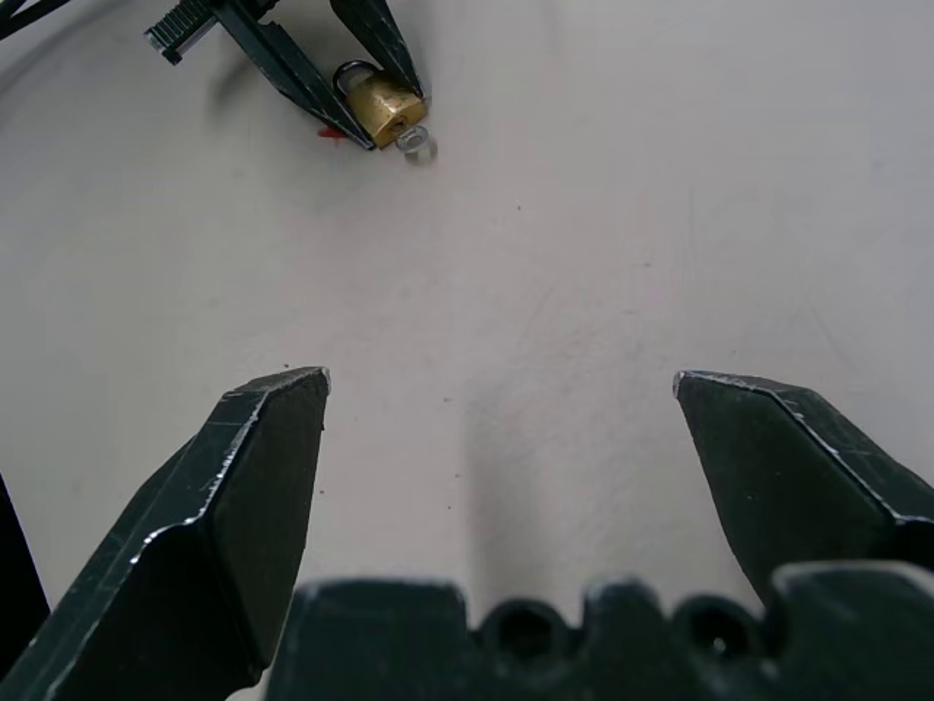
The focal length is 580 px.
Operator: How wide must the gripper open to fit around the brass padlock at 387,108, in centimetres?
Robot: 1.9 cm
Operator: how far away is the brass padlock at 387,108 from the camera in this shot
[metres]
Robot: 0.203 m
